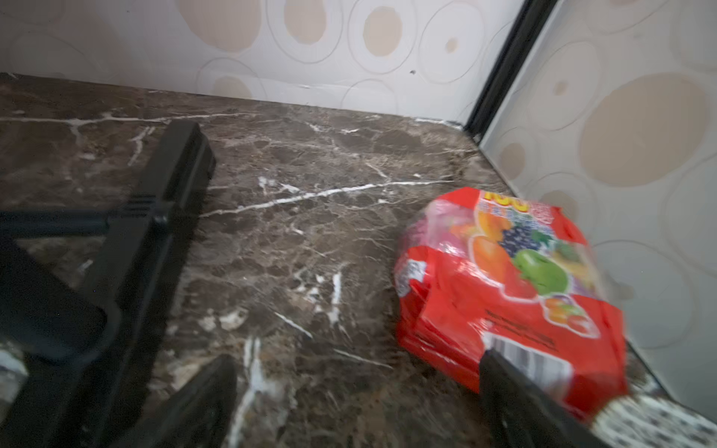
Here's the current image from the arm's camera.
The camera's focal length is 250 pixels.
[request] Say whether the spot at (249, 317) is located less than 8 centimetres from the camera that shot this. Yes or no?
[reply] no
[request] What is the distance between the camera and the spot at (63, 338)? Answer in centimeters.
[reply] 10.1 centimetres
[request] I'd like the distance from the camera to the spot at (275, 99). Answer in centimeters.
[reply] 41.1 centimetres
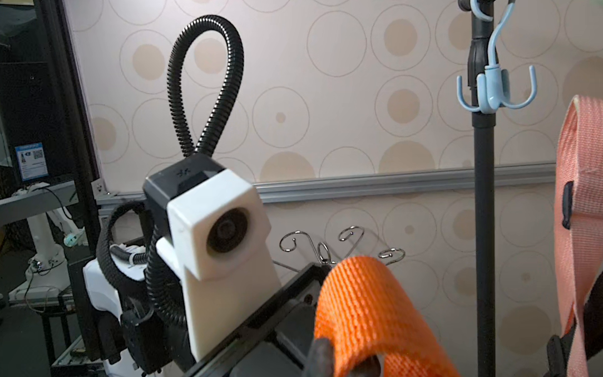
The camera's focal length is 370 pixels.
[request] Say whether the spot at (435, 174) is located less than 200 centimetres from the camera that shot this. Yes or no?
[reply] yes
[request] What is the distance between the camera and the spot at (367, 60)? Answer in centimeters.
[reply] 62.6 centimetres
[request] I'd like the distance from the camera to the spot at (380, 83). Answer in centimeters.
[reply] 63.5 centimetres
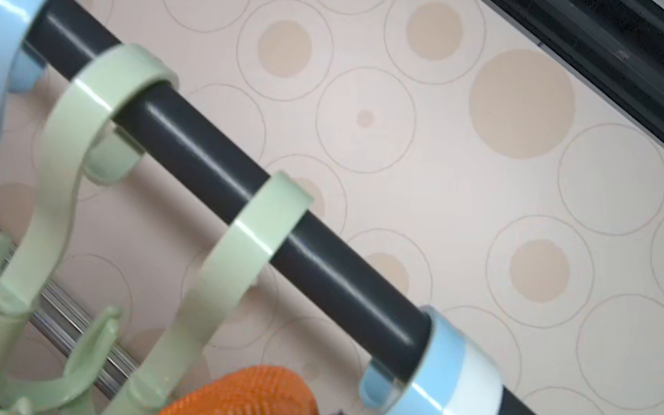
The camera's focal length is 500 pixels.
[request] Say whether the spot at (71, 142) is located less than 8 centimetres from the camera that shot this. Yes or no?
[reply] no
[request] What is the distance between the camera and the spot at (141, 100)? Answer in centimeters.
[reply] 13.3 centimetres
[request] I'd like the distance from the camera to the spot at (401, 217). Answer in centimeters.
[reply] 52.4 centimetres
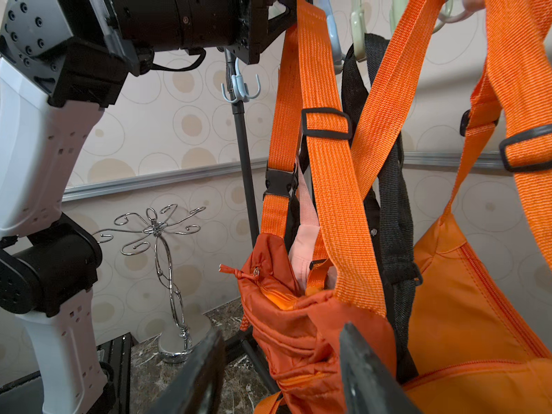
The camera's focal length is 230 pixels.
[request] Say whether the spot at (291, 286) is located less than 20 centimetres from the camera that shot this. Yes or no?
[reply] no
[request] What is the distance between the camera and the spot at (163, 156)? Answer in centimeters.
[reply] 66.6 centimetres
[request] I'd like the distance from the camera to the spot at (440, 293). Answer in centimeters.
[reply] 25.5 centimetres
